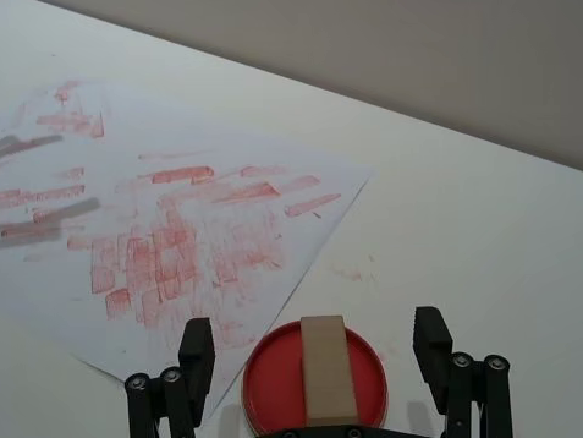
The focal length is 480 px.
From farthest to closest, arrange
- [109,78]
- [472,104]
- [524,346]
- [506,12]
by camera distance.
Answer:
[109,78]
[472,104]
[506,12]
[524,346]

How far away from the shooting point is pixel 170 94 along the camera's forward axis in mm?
410

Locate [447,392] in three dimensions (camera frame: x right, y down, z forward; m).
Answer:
(0.049, 0.055, 0.151)

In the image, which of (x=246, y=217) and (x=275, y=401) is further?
(x=246, y=217)

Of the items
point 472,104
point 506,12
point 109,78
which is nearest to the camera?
point 506,12

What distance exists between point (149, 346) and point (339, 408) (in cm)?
10.8

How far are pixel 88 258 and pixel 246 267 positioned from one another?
3.58 inches

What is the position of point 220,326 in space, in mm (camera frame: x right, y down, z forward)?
(-37, 56, 253)

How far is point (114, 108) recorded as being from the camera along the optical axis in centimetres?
39.1

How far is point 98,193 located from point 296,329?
0.17 metres

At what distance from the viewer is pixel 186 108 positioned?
0.40m

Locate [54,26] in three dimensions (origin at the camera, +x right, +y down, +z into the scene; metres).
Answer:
(-0.245, -0.200, 0.494)

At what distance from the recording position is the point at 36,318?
25.1 centimetres

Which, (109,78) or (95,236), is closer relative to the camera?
(95,236)

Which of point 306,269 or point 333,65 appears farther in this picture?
point 333,65

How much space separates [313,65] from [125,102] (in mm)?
168

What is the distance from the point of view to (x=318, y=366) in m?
0.20

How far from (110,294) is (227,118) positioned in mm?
181

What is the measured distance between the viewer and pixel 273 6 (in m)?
0.42

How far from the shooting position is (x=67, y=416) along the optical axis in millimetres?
217

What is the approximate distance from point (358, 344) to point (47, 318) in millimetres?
160

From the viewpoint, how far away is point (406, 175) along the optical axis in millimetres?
346

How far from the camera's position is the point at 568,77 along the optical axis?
1.143 ft
